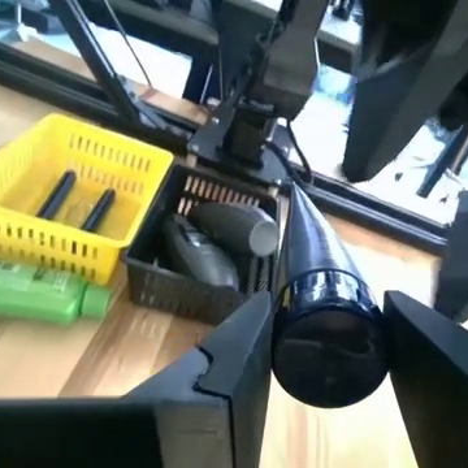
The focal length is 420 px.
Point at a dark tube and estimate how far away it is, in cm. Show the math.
Pixel: (319, 281)
Edge pixels: (282, 292), (375, 303)
Apparent size = √((375 − 282)² + (303 − 292)²) = 94 px
Physical size ≈ 2.2 cm
Depth = focal length × physical size ÷ apparent size = 420 × 2.2 ÷ 94 = 9.8 cm
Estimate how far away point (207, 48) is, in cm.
83.3
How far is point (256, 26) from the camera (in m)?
0.813
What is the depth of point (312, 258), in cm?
11.3
